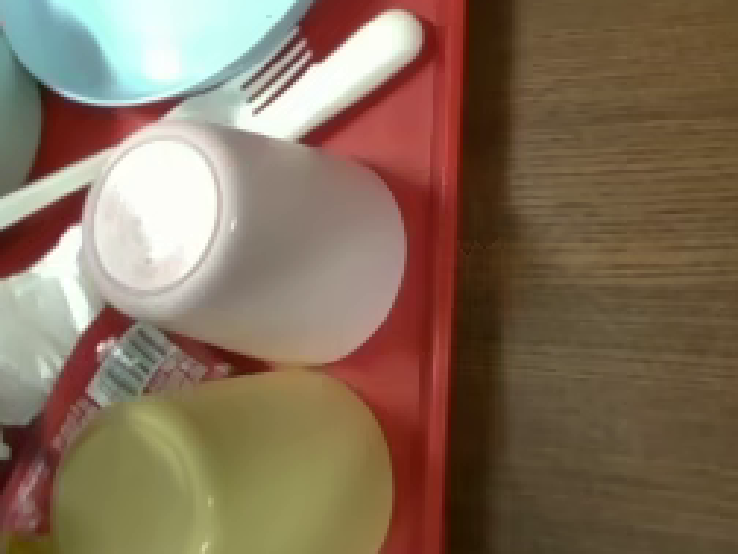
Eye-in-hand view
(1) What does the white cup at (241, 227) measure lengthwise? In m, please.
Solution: 0.099 m
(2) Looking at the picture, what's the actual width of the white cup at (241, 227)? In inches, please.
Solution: 2.4 in
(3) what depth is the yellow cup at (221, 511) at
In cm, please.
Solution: 23.6 cm
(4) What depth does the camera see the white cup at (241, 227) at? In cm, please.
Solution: 24.9 cm
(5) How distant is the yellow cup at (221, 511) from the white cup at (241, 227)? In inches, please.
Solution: 2.8 in
